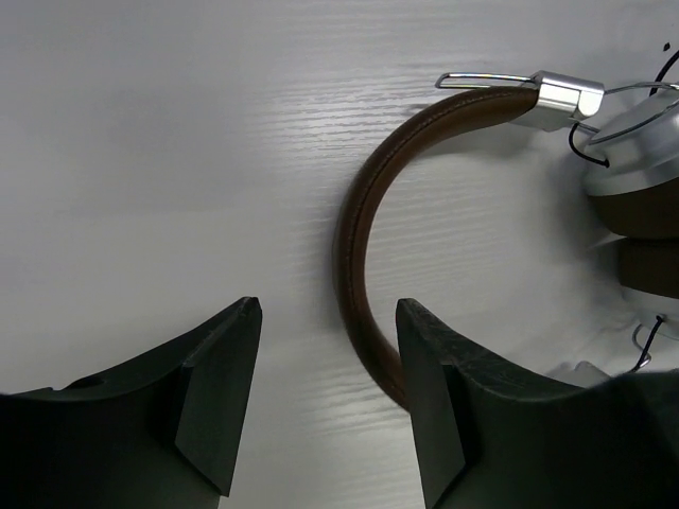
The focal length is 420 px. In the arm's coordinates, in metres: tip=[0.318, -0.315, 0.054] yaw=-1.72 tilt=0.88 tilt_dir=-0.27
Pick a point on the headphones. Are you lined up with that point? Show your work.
Headphones: at (630, 182)
Going straight down, the gripper lands at: (317, 294)
Error right in the picture ≈ 0.123 m
Error up in the picture ≈ 0.047 m
Picture right, in the arm's axes = (cos(yaw), sin(yaw)) = (cos(-1.72), sin(-1.72)) = (-0.149, -0.989)
Picture up, in the arm's axes = (-sin(yaw), cos(yaw)) = (0.989, -0.149)
Move = error right · picture right + error up · picture up = 0.123 · (-0.149, -0.989) + 0.047 · (0.989, -0.149) = (0.028, -0.129) m
New position = tip + move = (0.318, -0.315) + (0.028, -0.129) = (0.346, -0.444) m
Distance to move = √(0.028² + (-0.129)²) = 0.132 m
Lined up (within 0.02 m)? 0.132 ≥ 0.02, so no
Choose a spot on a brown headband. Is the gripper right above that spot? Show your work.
Brown headband: at (472, 110)
Going straight down, the gripper lands at: (317, 294)
Error right in the picture ≈ 0.058 m
Error up in the picture ≈ 0.073 m
Picture right, in the arm's axes = (cos(yaw), sin(yaw)) = (cos(-1.72), sin(-1.72)) = (-0.149, -0.989)
Picture up, in the arm's axes = (-sin(yaw), cos(yaw)) = (0.989, -0.149)
Move = error right · picture right + error up · picture up = 0.058 · (-0.149, -0.989) + 0.073 · (0.989, -0.149) = (0.064, -0.068) m
New position = tip + move = (0.318, -0.315) + (0.064, -0.068) = (0.382, -0.383) m
Distance to move = √(0.064² + (-0.068)²) = 0.093 m
Lined up (within 0.02 m)? 0.093 ≥ 0.02, so no
